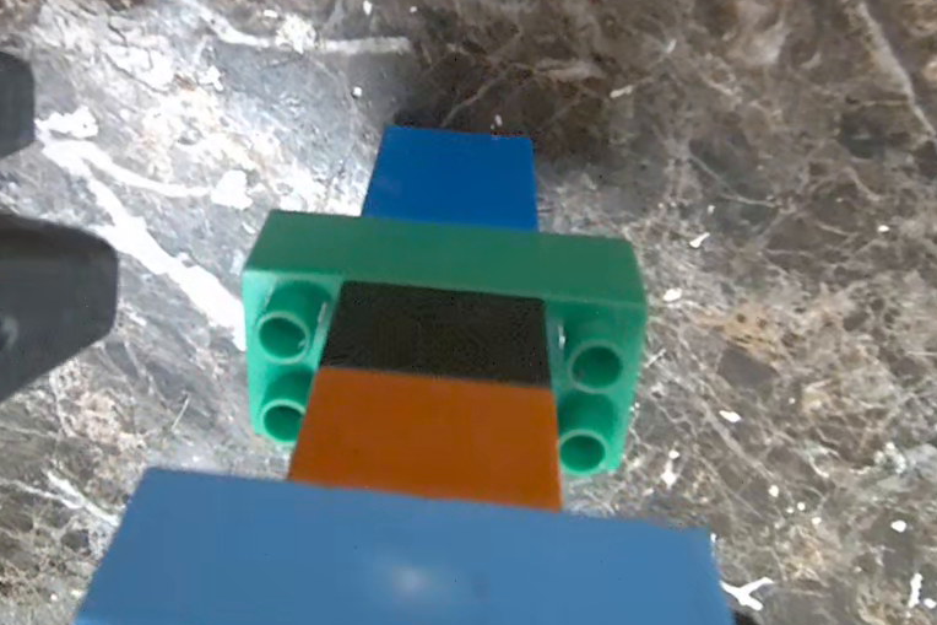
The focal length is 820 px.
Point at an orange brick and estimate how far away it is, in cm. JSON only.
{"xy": [400, 431], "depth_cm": 10.3}
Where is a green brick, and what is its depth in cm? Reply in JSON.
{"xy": [579, 273], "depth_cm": 13.1}
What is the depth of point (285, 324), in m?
0.135
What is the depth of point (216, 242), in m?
0.200
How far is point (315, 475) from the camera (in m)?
0.097
